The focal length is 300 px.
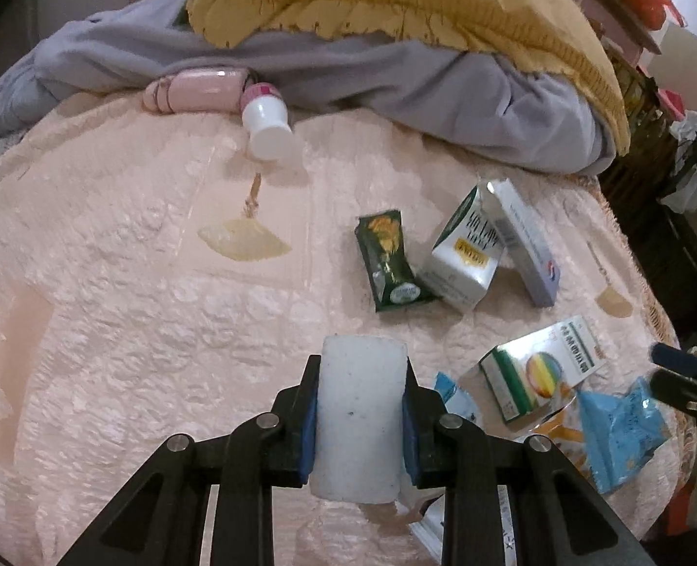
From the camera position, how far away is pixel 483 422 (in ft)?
0.550

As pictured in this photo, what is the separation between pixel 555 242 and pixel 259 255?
0.305 m

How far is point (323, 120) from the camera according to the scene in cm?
30.3

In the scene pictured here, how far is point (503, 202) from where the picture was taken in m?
0.189

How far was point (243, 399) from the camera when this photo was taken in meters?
0.155

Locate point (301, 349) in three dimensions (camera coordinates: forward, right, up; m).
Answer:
(0.182, -0.029, -0.041)

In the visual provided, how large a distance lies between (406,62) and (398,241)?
8.62 inches

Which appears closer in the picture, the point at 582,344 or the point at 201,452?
the point at 201,452

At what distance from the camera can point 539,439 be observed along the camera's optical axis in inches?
2.42

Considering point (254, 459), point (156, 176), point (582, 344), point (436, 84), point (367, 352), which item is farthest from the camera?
point (436, 84)

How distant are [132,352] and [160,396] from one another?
36 millimetres

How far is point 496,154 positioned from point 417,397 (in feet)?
1.021

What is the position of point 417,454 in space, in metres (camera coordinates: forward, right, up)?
(0.069, 0.018, -0.046)

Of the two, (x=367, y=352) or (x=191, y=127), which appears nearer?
(x=367, y=352)

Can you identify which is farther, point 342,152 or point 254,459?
point 342,152

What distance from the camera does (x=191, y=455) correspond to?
65 mm

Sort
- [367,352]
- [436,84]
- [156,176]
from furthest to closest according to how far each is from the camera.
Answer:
[436,84], [156,176], [367,352]

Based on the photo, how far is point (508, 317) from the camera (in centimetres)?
22.2

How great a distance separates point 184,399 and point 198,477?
101 millimetres

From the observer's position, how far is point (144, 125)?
0.280 metres

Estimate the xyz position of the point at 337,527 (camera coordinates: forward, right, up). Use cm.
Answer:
(11.9, -0.7, -12.8)

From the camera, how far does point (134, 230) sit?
201mm

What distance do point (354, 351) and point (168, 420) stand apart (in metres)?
0.122
